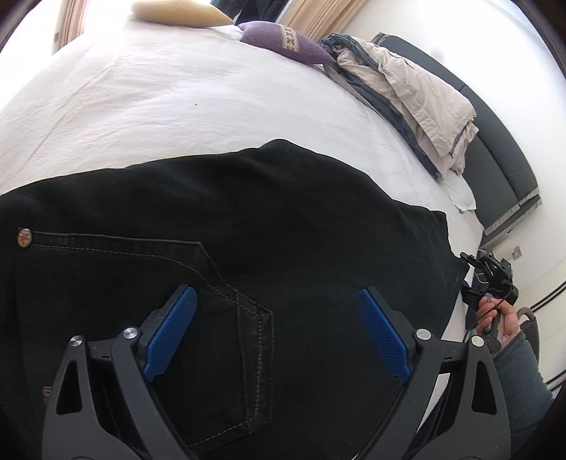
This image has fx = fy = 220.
### If I'm looking through this camera, how far away is the black denim pants at pixel x=248, y=248? A rough figure will do.
Roughly 15 centimeters

### Find the depth of the spot at x=457, y=155. A rough figure will do.
Roughly 78 centimeters

### what is distance of the spot at x=270, y=297 to the camera
A rough figure will do.
Roughly 14 centimeters

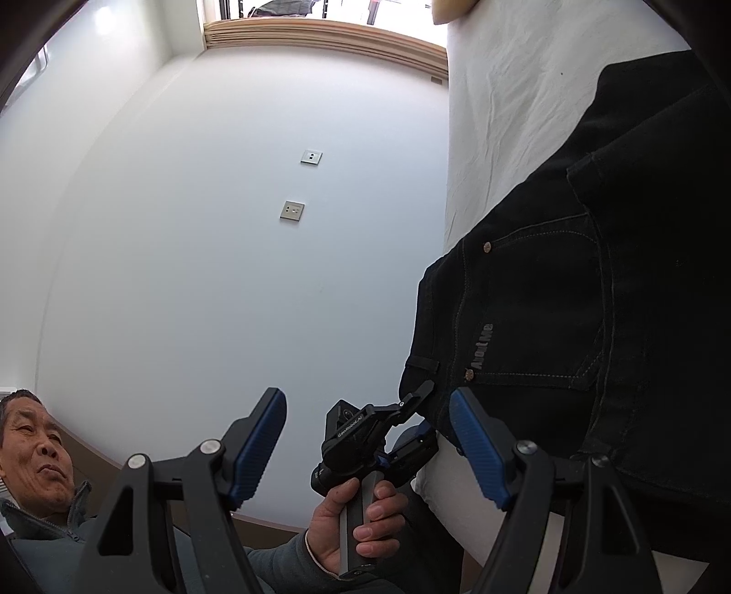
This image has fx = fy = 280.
### If I'm looking through this camera, how far away is the spot at x=301, y=231? A rough figure will do.
Roughly 115 centimeters

### Find the depth of the spot at x=340, y=294. A rough figure will do.
Roughly 114 centimeters

### what is distance of the pants at pixel x=571, y=320 to the camera
A rough figure will do.
Roughly 15 centimeters

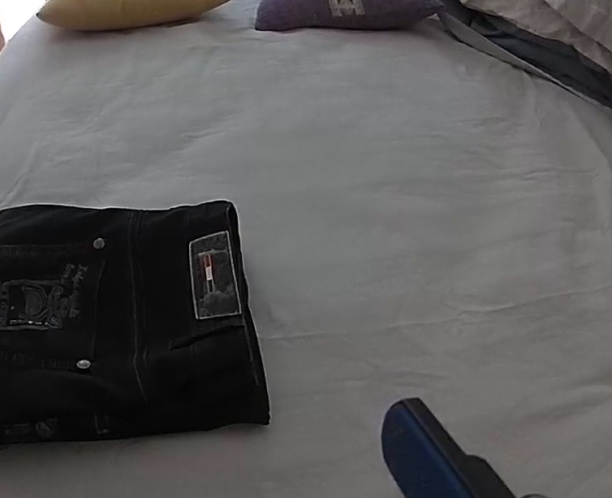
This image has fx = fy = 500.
### If I'm looking through this camera, how far away is the spot at x=315, y=240? A rough figure will do.
Roughly 54 centimeters

### Find the depth of the spot at x=144, y=296. A rough figure will do.
Roughly 42 centimeters

### what is distance of the spot at x=22, y=370 to the camera
A rough figure will do.
Roughly 34 centimeters

